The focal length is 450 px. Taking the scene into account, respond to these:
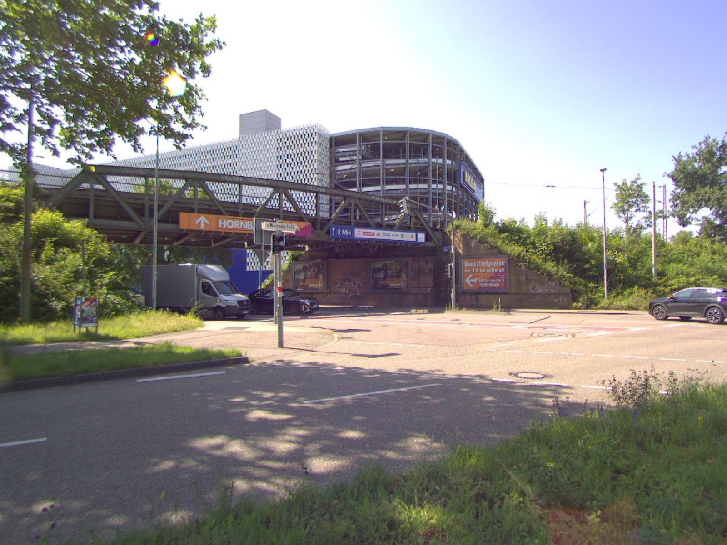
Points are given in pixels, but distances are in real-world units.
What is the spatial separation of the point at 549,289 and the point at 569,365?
27.9 m

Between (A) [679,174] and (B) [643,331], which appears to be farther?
(A) [679,174]

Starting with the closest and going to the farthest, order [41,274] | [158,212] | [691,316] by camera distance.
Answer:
[41,274]
[691,316]
[158,212]

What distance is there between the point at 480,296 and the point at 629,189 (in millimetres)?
19940

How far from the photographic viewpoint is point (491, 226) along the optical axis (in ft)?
130

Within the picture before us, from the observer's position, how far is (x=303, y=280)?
4342 centimetres

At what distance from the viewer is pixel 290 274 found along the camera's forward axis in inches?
1732

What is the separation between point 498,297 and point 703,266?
20.3m

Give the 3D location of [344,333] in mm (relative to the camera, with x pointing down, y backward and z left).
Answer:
(2101, -16085, 683)

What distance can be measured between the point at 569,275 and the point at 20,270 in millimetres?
34599

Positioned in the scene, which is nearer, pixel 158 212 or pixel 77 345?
pixel 77 345

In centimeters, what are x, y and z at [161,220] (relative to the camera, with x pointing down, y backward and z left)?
(-312, -2769, 1255)

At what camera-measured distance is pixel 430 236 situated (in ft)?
127

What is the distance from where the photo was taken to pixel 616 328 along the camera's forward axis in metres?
16.9

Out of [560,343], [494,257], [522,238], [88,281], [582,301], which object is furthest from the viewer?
[522,238]

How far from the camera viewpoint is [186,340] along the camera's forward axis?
12493 mm

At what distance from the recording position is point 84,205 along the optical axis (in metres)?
26.4

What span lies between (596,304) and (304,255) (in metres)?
25.6

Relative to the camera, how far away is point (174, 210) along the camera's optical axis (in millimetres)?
28994

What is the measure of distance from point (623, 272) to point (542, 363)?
31377 mm

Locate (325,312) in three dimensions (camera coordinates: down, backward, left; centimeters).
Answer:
(229, -2655, 228)

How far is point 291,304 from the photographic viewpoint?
27.3 meters

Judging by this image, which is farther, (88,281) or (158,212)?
(158,212)
